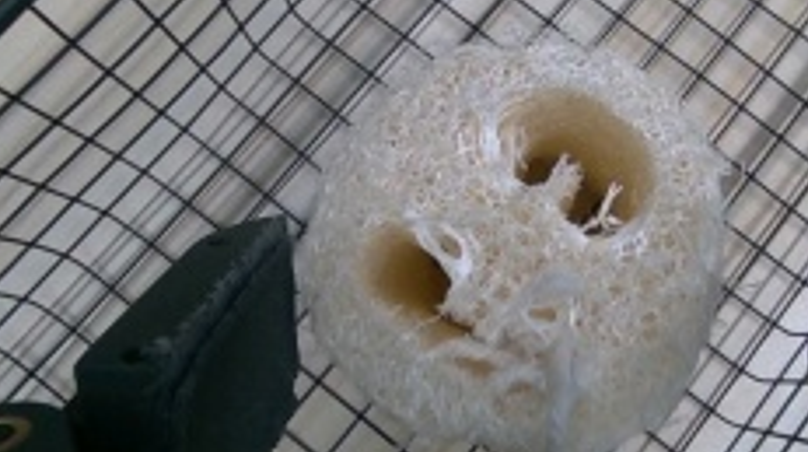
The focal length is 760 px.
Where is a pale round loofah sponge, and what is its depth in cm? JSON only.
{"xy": [512, 250], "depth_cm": 10.3}
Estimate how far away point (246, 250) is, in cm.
8.7
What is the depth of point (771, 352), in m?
0.186
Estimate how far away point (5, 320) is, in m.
0.176
